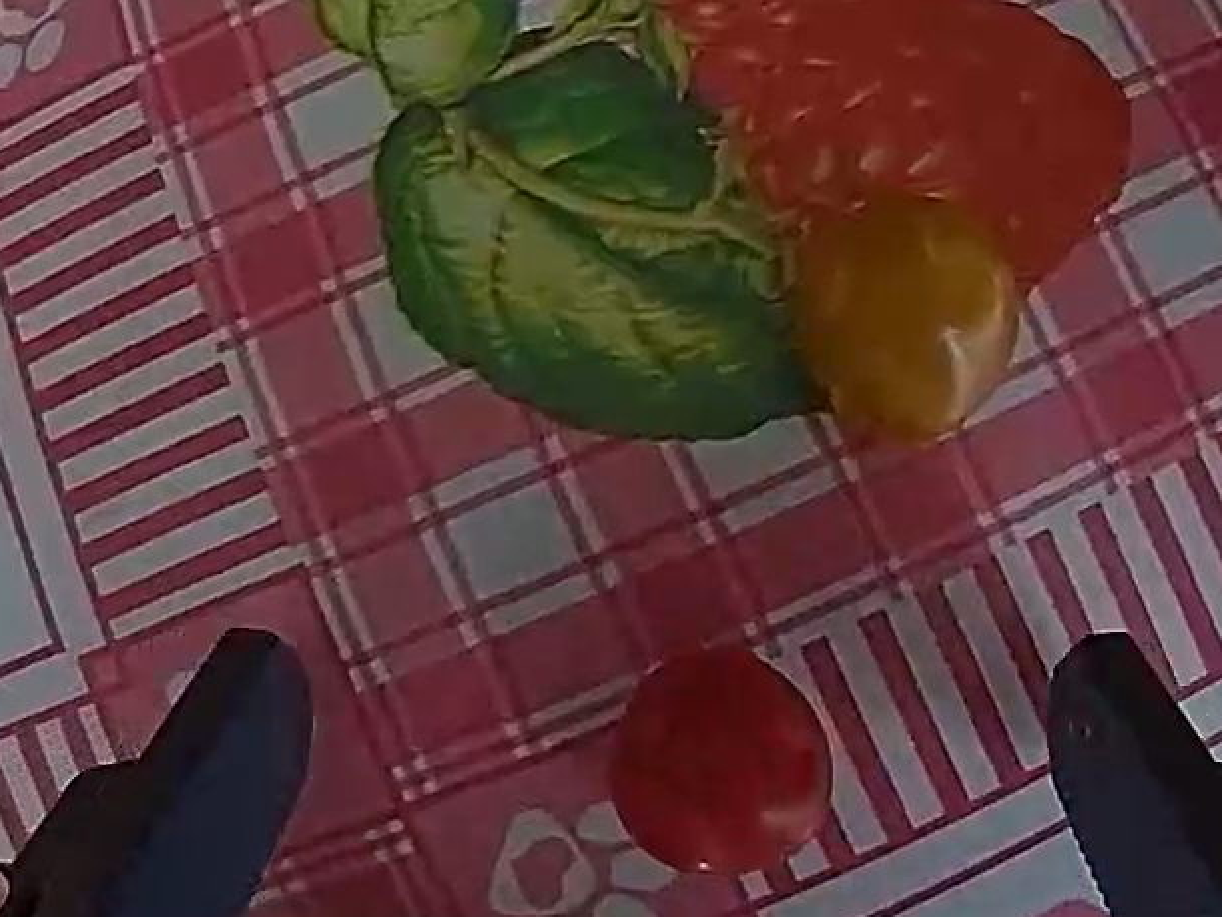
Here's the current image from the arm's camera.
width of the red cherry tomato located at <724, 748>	2.0 cm
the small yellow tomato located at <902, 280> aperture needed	2.1 cm
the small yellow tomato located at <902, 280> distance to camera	11.4 cm
